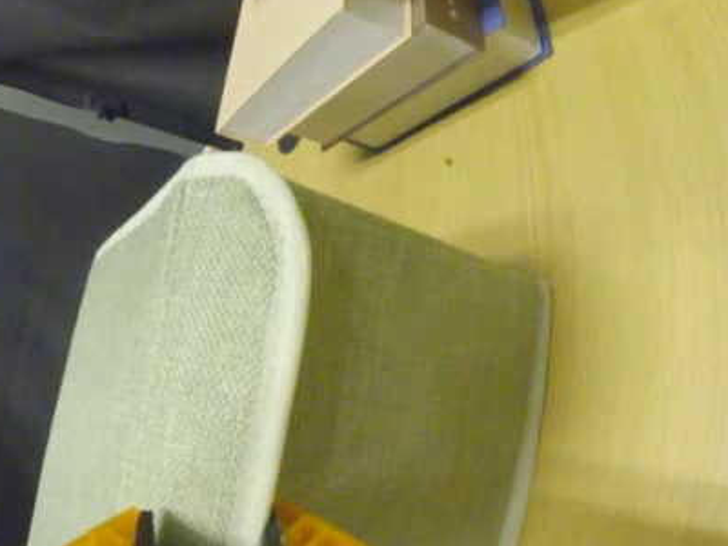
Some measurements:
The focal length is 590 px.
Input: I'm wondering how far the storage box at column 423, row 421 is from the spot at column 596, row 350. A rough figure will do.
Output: 98 mm
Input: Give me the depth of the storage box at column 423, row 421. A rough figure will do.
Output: 187 mm
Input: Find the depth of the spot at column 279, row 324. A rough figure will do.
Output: 130 mm
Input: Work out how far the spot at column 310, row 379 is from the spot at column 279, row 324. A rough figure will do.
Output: 31 mm
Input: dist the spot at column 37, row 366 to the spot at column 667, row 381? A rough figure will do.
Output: 936 mm
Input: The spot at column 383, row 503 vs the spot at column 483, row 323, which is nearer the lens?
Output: The spot at column 383, row 503
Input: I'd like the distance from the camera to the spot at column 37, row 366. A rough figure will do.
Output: 856 mm
